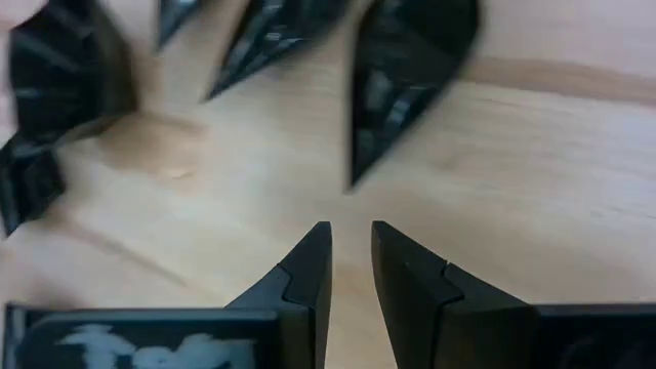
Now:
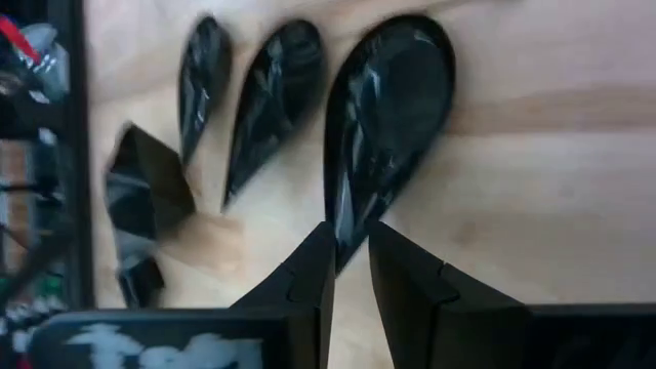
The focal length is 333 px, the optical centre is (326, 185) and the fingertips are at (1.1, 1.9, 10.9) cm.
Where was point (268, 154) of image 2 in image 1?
[268, 60]
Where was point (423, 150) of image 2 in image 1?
[438, 88]
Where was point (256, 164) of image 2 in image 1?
[253, 68]
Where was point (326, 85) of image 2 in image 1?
[353, 5]
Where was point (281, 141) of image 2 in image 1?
[290, 49]
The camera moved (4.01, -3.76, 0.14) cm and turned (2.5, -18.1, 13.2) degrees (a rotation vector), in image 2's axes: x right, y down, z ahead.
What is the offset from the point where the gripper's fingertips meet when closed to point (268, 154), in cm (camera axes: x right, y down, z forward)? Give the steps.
In image 1: (268, 60)
Lens distortion: small
Corrected for the turn = (268, 60) rotated by (-2.5, 18.1, -13.2) degrees = (349, 82)
Parallax in x = 349 − 268 = 81 px
Pixels from centre = 349 − 326 = 23 px
Depth = (focal length × move right − pixels from centre × move ahead) / parallax = (333 × 4.01 − 23 × 0.14) / 81 = (1335.33 − 3.22) / 81 = 1332.11 / 81 = 16.4 cm
Right of the camera = (x − centre x) × depth / focal length = (268 − 326) × 16.4 / 333 = -2.9 cm
Down from the camera = (y − centre y) × depth / focal length = (154 − 185) × 16.4 / 333 = -1.5 cm
Offset = (right, down, depth) − fingertips = (-2.9, -1.5, 16.4) − (1.1, 1.9, 10.9) = (-4.0, -3.4, 5.5) cm
Would the fingertips close on that exact spot? no
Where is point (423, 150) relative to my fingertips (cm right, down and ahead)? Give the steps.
In image 1: (438, 88)
Lens distortion: small
Corrected for the turn = (438, 88) rotated by (-2.5, 18.1, -13.2) degrees = (540, 49)
Parallax in x = 540 − 423 = 117 px
Pixels from centre = 540 − 326 = 214 px
Depth = (focal length × move right − pixels from centre × move ahead) / parallax = (333 × 4.01 − 214 × 0.14) / 117 = (1335.33 − 29.96) / 117 = 1305.37 / 117 = 11.2 cm
Right of the camera = (x − centre x) × depth / focal length = (423 − 326) × 11.2 / 333 = 3.3 cm
Down from the camera = (y − centre y) × depth / focal length = (150 − 185) × 11.2 / 333 = -1.2 cm
Offset = (right, down, depth) − fingertips = (3.3, -1.2, 11.2) − (1.1, 1.9, 10.9) = (2.2, -3.1, 0.3) cm
Would the fingertips close on that exact spot? no
